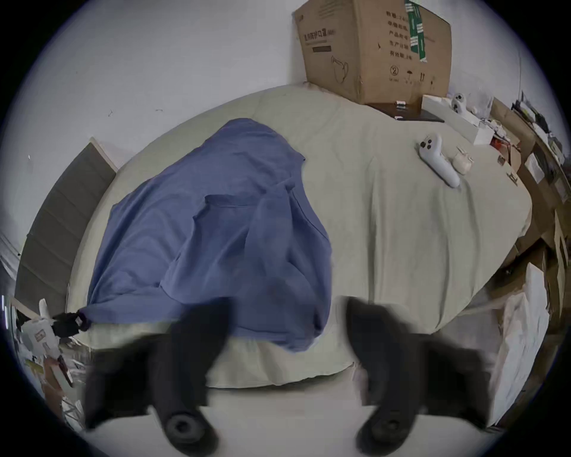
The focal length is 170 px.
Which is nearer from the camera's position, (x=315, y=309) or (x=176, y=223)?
(x=315, y=309)

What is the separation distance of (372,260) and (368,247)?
0.68 inches

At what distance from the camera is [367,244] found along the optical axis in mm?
192

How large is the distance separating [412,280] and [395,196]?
5.11 inches

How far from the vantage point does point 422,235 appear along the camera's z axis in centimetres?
17.9

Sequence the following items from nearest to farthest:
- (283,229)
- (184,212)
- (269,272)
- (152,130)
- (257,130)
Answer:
(269,272), (283,229), (184,212), (257,130), (152,130)

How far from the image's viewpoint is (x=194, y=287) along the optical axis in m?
0.214

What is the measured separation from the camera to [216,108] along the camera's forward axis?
0.749 meters

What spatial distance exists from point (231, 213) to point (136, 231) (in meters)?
0.274

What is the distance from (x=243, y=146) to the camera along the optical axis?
14.41 inches

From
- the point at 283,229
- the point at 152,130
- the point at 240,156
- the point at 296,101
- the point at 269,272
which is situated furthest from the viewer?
the point at 152,130

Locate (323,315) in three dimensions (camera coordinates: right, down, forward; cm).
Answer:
(4.0, 9.1, 16.0)

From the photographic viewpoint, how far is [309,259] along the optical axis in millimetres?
201

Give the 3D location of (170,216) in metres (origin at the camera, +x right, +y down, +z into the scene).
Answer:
(-0.234, -0.025, 0.295)

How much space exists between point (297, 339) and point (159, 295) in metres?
0.224

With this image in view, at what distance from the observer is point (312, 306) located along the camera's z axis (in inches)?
6.58

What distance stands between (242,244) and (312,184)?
143mm

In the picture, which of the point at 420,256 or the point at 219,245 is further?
the point at 219,245

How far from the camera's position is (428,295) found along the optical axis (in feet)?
0.459

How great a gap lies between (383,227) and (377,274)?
6.6 centimetres

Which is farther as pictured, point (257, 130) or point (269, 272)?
point (257, 130)

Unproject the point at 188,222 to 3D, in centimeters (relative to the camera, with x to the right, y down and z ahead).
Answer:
(-17.4, -1.1, 27.0)

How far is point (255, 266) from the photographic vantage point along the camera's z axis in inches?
8.18
